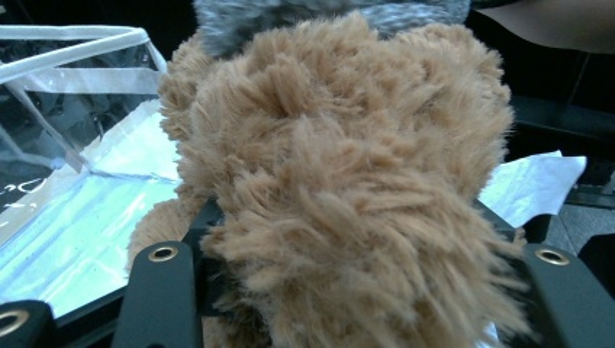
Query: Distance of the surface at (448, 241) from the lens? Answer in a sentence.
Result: The surface at (448, 241) sits about 6.4 centimetres away.
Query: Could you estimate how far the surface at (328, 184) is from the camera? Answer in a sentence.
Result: That's 7.1 centimetres.
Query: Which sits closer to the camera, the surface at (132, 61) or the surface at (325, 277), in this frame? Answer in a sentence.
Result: It looks like the surface at (325, 277) is nearer.
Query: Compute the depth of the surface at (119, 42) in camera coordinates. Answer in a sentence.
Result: It's 24.8 centimetres away.
